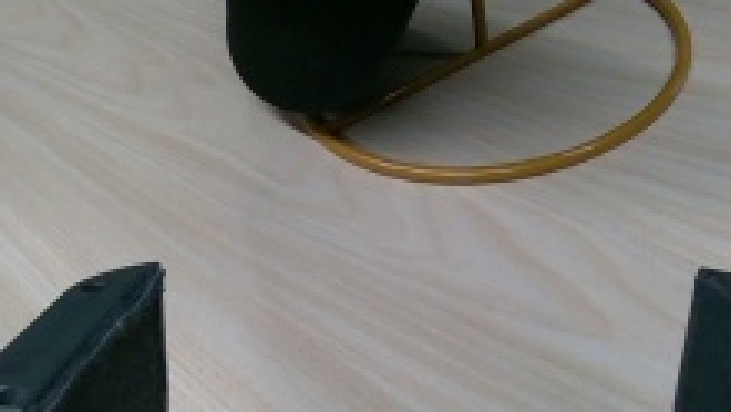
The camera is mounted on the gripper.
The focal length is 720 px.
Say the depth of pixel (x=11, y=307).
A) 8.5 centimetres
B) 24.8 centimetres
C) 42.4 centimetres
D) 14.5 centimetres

B

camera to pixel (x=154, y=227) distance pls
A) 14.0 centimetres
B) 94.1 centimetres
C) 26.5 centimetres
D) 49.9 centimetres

C

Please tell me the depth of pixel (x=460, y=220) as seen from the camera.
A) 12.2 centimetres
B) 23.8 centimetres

B

